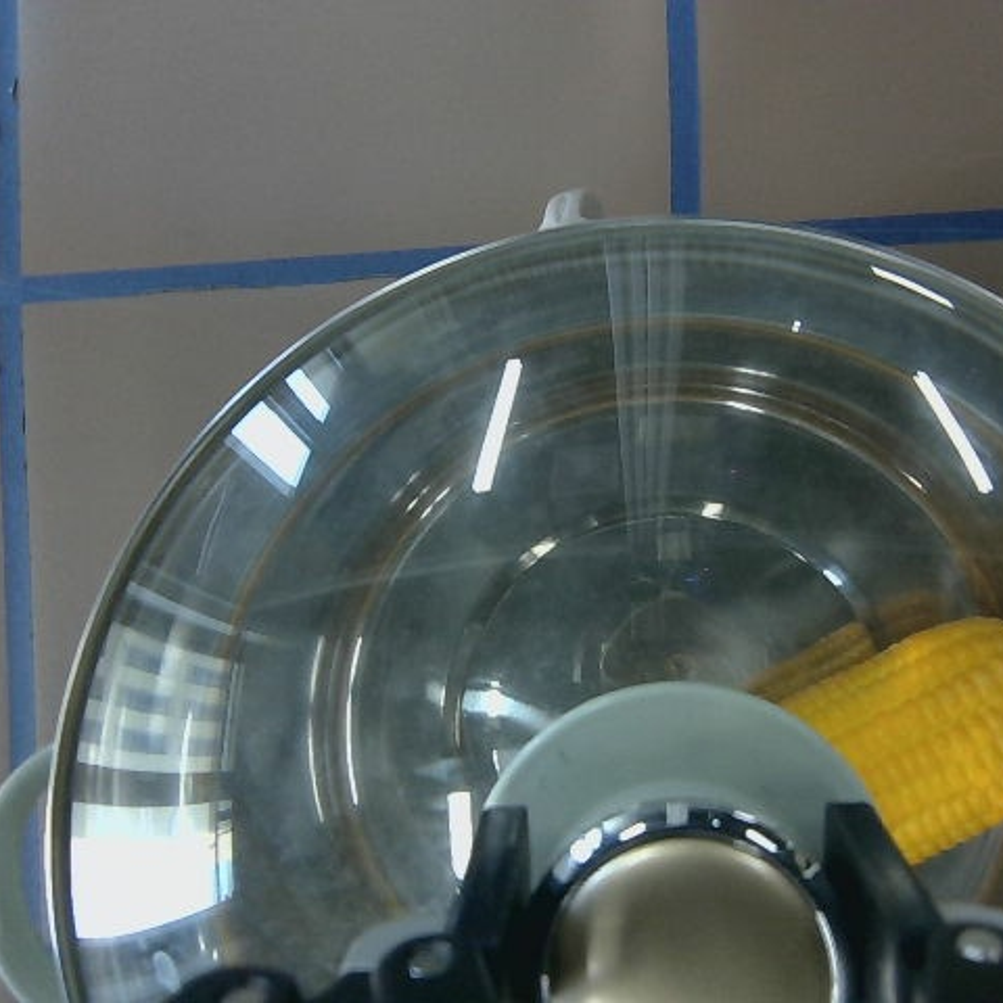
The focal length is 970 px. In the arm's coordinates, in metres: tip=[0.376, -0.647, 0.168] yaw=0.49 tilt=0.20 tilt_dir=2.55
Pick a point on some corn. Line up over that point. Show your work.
Corn: pixel (947, 721)
Where the gripper would land: (675, 858)
Error right in the picture ≈ 0.061 m
Error up in the picture ≈ 0.013 m
Picture right, in the arm's axes = (cos(yaw), sin(yaw)) = (cos(0.49), sin(0.49)) = (0.882, 0.471)
Picture up, in the arm's axes = (-sin(yaw), cos(yaw)) = (-0.471, 0.882)
Move = error right · picture right + error up · picture up = 0.061 · (0.882, 0.471) + 0.013 · (-0.471, 0.882) = (0.048, 0.040) m
Goal = tip + move = (0.376, -0.647) + (0.048, 0.040) = (0.424, -0.607) m
Distance to move = √(0.048² + 0.040²) = 0.062 m
Lined up to begin with (within 0.02 m)? 0.062 ≥ 0.02, so no
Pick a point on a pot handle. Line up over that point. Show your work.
Pot handle: pixel (19, 949)
Where the gripper would land: (675, 858)
Error right in the picture ≈ -0.148 m
Error up in the picture ≈ -0.035 m
Picture right, in the arm's axes = (cos(yaw), sin(yaw)) = (cos(0.49), sin(0.49)) = (0.882, 0.471)
Picture up, in the arm's axes = (-sin(yaw), cos(yaw)) = (-0.471, 0.882)
Move = error right · picture right + error up · picture up = -0.148 · (0.882, 0.471) + (-0.035) · (-0.471, 0.882) = (-0.114, -0.101) m
Goal = tip + move = (0.376, -0.647) + (-0.114, -0.101) = (0.262, -0.748) m
Distance to move = √((-0.114)² + (-0.101)²) = 0.152 m
Lined up to begin with (within 0.02 m)? 0.152 ≥ 0.02, so no
